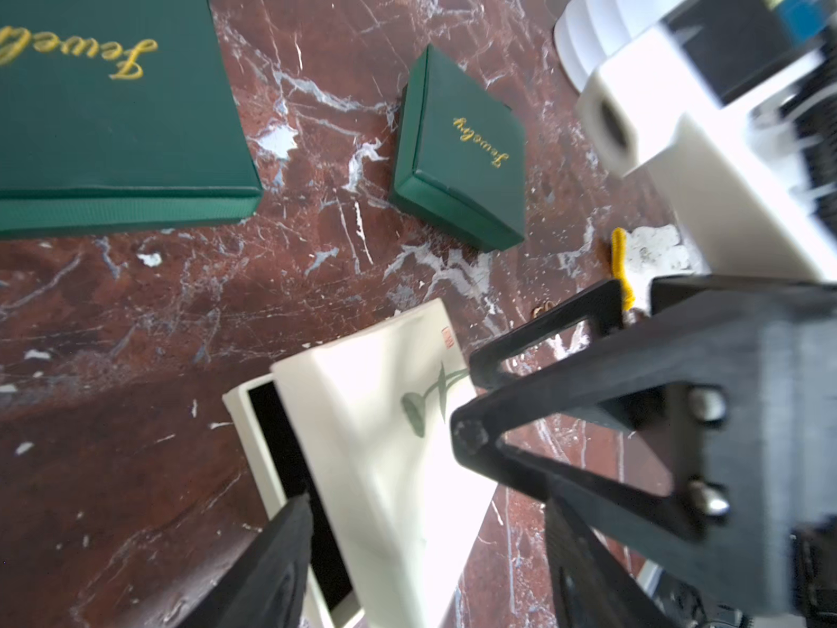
- To bring the yellow strip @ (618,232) and the gripper together by moving only the gripper, which way should it go in the camera view: left or right?
- right
- If I push the yellow strip from its left side, will it move toward the centre or away from the centre of the photo?
- away from the centre
